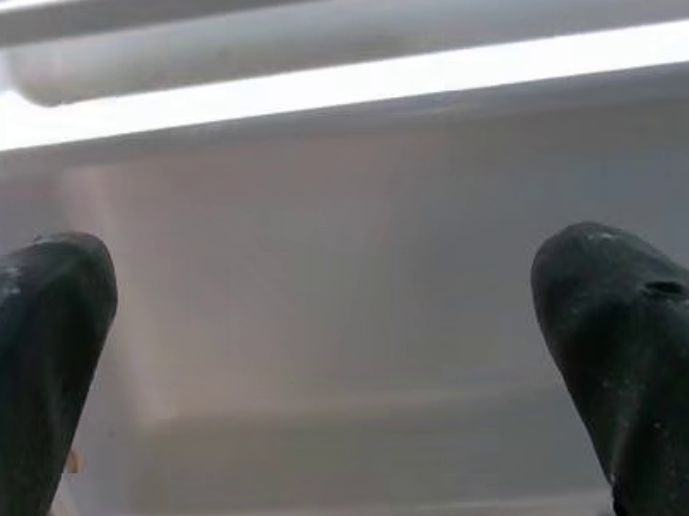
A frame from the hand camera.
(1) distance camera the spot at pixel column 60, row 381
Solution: 78 mm
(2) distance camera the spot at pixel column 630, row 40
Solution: 196 mm
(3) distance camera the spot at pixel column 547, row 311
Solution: 99 mm
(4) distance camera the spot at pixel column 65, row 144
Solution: 204 mm
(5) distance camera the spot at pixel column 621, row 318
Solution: 81 mm
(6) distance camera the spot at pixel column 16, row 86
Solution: 236 mm
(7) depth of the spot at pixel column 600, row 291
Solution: 86 mm
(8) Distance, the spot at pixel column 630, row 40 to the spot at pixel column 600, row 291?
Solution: 136 mm
